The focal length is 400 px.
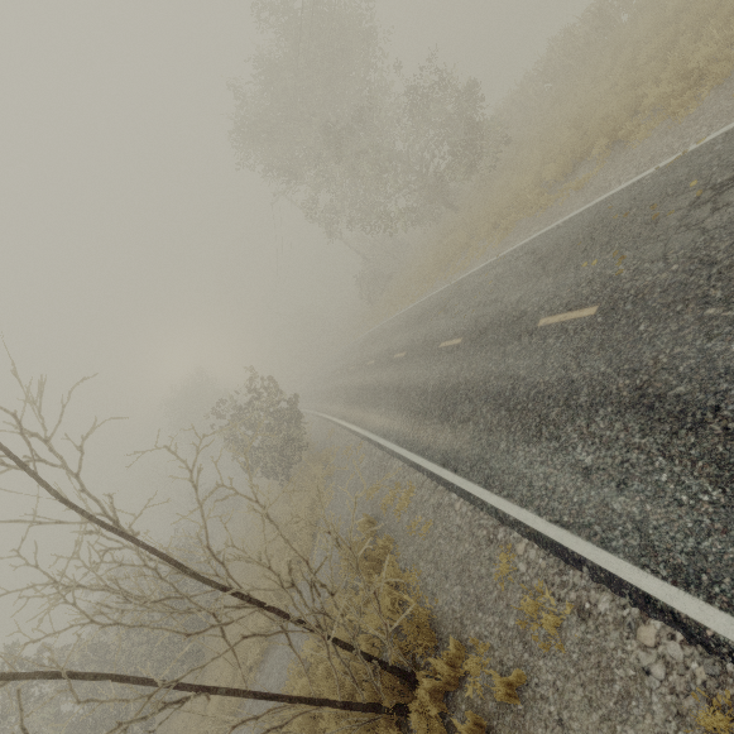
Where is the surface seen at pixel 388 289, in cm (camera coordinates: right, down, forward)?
(163, -608, 3198)

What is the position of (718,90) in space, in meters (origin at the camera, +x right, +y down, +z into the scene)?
(6.85, -5.41, 8.18)

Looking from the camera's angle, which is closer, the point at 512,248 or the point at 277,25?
the point at 512,248

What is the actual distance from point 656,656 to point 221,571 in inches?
1069

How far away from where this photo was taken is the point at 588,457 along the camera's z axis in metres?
5.42

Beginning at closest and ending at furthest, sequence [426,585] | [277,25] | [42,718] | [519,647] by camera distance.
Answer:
[519,647]
[426,585]
[42,718]
[277,25]

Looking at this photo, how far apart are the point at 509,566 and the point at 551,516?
40.1 inches

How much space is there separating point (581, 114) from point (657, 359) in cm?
1335

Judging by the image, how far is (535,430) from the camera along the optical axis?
6684 mm

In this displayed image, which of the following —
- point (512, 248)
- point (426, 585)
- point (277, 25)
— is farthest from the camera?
point (277, 25)

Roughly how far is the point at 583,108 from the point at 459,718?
18.7m

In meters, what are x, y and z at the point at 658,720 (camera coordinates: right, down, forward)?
(2.44, 2.97, 3.47)

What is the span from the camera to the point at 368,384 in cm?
1965

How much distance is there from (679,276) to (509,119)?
23.8 m

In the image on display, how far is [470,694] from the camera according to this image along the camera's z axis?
5.18 metres

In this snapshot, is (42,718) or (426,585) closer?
(426,585)

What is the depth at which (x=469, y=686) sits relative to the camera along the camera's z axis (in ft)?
17.0

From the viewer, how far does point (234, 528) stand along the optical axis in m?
34.6

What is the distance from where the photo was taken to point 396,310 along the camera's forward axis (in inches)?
1005

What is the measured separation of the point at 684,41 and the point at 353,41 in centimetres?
1479

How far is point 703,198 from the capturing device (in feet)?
20.8

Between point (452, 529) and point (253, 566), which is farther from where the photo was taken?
point (253, 566)

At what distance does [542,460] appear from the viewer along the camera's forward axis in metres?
6.15
